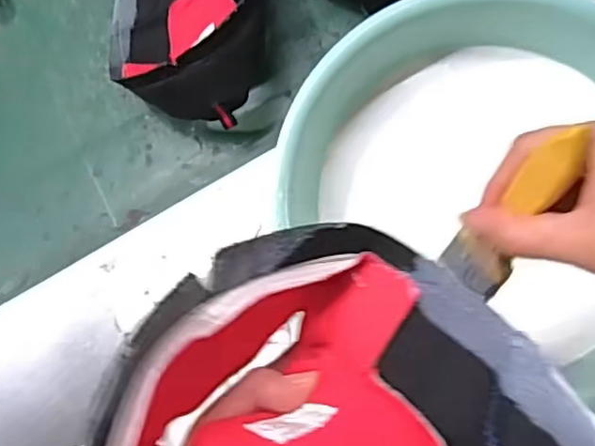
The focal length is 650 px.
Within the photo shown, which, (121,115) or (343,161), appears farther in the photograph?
(121,115)

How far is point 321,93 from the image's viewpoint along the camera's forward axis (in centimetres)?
46.8

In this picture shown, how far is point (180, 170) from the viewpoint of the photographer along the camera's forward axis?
2.012 feet

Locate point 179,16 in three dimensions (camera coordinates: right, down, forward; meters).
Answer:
(-0.113, -0.199, 0.612)

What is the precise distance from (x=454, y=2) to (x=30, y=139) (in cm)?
43.0

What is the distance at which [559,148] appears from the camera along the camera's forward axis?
0.845ft

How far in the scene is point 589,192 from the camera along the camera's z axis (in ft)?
0.850

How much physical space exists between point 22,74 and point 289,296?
18.32 inches

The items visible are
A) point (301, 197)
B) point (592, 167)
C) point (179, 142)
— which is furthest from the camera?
point (179, 142)

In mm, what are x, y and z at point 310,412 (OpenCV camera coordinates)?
(6, 83, 293)

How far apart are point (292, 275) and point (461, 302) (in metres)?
0.079

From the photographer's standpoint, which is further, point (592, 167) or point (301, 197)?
point (301, 197)

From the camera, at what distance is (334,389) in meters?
0.300

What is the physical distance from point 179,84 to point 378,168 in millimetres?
180

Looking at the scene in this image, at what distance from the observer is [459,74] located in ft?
1.669

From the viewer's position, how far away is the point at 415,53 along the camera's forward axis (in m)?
0.494

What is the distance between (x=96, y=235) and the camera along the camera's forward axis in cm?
61.9

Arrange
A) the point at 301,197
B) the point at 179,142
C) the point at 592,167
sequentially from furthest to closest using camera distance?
the point at 179,142
the point at 301,197
the point at 592,167

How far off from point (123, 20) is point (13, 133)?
15.8 centimetres

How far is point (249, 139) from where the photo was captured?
614 mm

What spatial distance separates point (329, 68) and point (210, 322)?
248 millimetres

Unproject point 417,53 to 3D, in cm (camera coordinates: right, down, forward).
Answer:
(9.5, -13.3, 49.6)

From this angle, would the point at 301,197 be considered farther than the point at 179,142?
No
